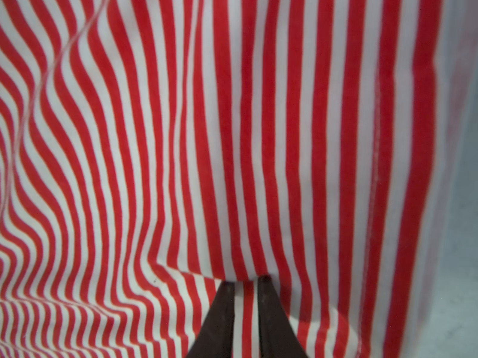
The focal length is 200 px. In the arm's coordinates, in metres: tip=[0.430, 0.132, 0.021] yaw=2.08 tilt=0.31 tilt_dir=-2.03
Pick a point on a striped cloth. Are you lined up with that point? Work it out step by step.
Striped cloth: at (190, 143)
Where the gripper would land: (245, 287)
Offset right in the image ~ -0.024 m
Offset up in the image ~ 0.064 m
Image right, in the arm's axes = (cos(yaw), sin(yaw)) = (cos(2.08), sin(2.08)) = (-0.487, 0.873)
Image up, in the arm's axes = (-sin(yaw), cos(yaw)) = (-0.873, -0.487)
Move = offset right * image right + offset up * image up = -0.024 * (-0.487, 0.873) + 0.064 * (-0.873, -0.487) = (-0.044, -0.052) m
Target = tip + move = (0.430, 0.132) + (-0.044, -0.052) = (0.386, 0.080) m
Length of the move = sqrt((-0.044)**2 + (-0.052)**2) = 0.068 m
Lined up (within 0.02 m)? 0.068 >= 0.02, so no
